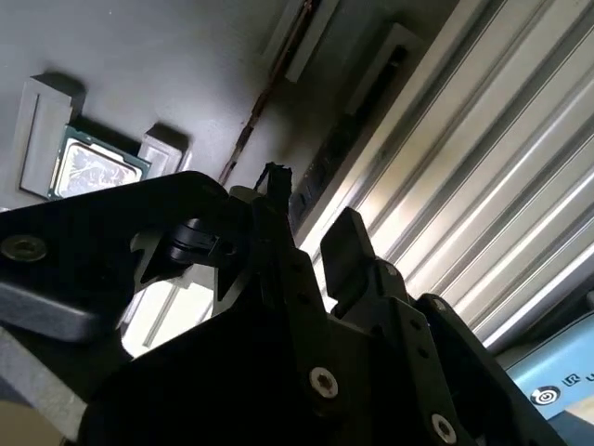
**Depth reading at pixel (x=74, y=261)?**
6.7 cm

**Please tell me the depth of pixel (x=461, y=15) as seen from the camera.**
15.2 cm

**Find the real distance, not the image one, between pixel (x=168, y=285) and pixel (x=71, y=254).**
15.4 cm

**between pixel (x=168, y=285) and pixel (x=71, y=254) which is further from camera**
Pixel (x=168, y=285)

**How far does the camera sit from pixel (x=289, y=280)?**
8.4 cm

